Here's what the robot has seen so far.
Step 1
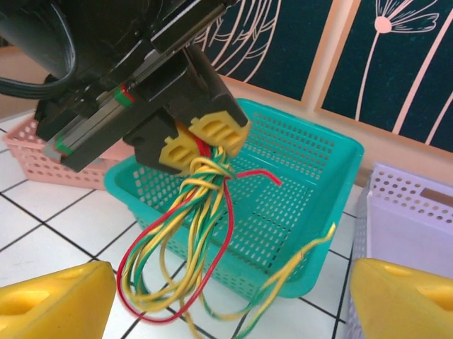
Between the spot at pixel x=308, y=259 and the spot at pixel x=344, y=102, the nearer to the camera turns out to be the spot at pixel x=308, y=259.
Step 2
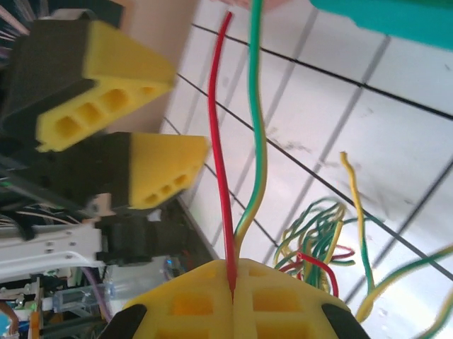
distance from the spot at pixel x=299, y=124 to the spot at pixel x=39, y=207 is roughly 10 inches
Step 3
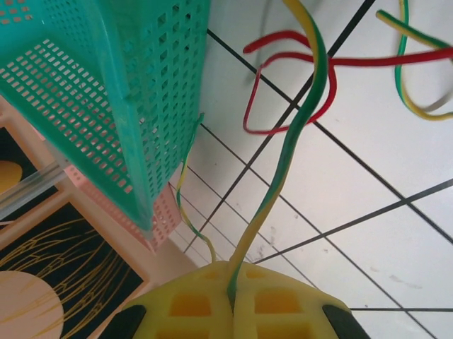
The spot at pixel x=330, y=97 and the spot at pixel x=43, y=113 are 13 inches apart.
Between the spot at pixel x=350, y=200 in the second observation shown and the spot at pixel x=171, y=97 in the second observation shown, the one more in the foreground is the spot at pixel x=350, y=200 in the second observation shown.
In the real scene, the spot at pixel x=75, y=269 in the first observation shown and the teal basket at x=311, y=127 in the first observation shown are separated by 19 inches, point to point.
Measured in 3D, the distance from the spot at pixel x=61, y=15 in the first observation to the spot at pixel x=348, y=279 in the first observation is 17 inches.
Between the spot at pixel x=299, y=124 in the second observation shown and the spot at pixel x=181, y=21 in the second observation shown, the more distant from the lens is the spot at pixel x=181, y=21 in the second observation shown.
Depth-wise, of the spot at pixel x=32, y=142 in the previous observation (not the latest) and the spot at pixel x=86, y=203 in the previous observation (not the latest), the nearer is the spot at pixel x=32, y=142 in the previous observation (not the latest).
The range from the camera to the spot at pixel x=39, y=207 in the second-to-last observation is 6 inches.
